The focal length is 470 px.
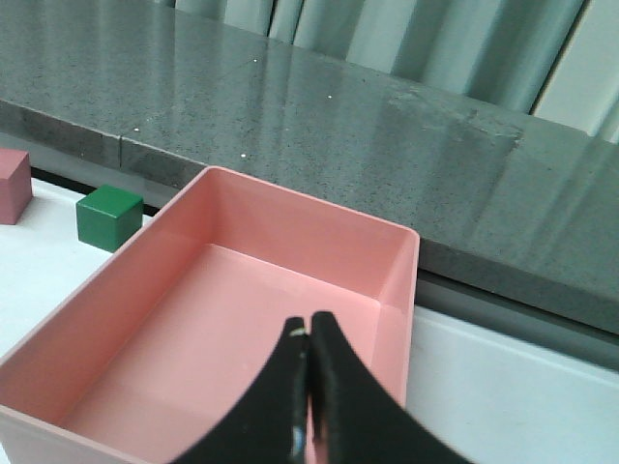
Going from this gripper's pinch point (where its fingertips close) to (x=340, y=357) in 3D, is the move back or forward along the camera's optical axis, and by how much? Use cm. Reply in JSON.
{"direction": "back", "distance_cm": 2.6}

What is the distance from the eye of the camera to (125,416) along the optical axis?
14.23 inches

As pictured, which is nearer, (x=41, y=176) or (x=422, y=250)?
(x=422, y=250)

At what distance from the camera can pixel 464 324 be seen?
0.545 m

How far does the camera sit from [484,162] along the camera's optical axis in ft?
2.385

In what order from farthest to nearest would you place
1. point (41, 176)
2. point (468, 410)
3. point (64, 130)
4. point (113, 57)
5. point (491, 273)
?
point (113, 57)
point (41, 176)
point (64, 130)
point (491, 273)
point (468, 410)

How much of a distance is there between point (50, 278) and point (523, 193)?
589 millimetres

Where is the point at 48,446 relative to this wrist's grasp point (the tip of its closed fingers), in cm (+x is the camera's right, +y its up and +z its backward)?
(-14.5, -9.0, -14.3)

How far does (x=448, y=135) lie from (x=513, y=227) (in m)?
0.275

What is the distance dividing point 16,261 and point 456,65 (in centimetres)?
92.9

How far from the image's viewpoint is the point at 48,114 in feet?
1.783

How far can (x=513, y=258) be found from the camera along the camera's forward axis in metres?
0.507

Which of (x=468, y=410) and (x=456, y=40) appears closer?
(x=468, y=410)

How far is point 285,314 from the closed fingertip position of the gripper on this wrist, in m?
0.376

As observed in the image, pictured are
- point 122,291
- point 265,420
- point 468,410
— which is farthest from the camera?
point 468,410

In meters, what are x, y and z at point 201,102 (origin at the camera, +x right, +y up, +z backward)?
(-0.159, 0.169, -0.675)

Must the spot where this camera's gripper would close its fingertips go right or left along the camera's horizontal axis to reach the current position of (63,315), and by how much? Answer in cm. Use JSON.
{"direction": "left", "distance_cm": 16.7}

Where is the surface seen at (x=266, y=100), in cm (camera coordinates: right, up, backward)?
(-7.3, 19.1, -74.3)

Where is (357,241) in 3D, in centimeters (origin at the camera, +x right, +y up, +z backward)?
(4.7, -2.1, -50.6)

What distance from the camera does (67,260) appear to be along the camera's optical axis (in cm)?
49.6

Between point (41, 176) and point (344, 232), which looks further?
point (41, 176)

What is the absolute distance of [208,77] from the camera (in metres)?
0.769

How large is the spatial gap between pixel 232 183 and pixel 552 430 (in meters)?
0.396

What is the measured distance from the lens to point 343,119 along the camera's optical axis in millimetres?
750

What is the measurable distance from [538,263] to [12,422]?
47.9 cm

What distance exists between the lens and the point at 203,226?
52.3 centimetres

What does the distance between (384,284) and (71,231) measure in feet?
1.165
